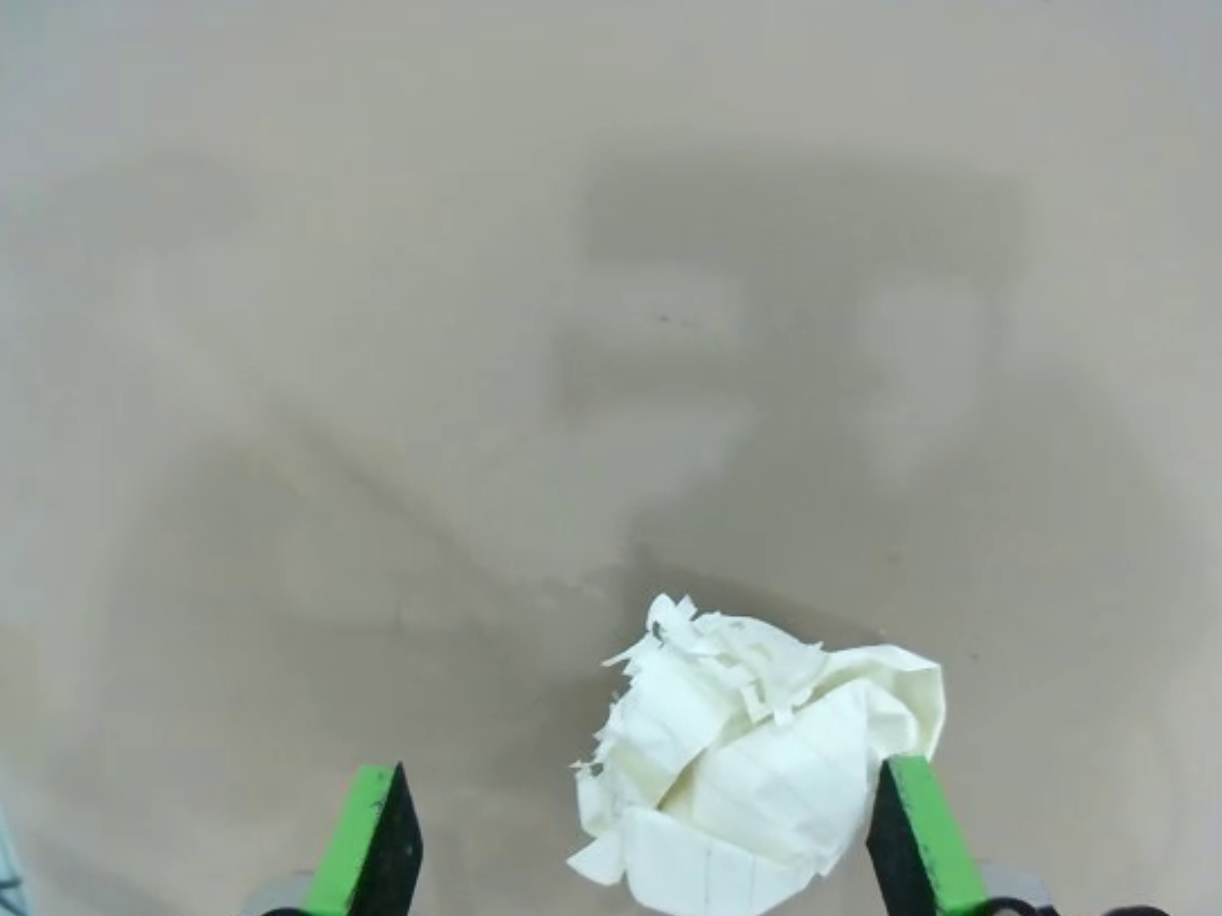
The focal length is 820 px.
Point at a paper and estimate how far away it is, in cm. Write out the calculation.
Location: (743, 743)
Edges: (603, 726), (868, 807)
Size in pixels = √((868 - 603)² + (807 - 726)²) = 277 px
True size ≈ 4.6 cm
Distance from the camera = focal length × true size / size in pixels = 820 × 4.6 / 277 = 13.6 cm
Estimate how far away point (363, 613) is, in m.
0.160
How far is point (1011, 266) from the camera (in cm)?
13.1
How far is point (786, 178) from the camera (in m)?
0.132
